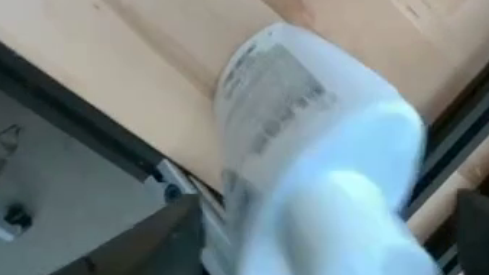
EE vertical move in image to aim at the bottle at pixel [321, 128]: up
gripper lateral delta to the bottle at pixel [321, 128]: left 0.004m
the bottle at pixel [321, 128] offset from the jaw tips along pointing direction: 0.007m
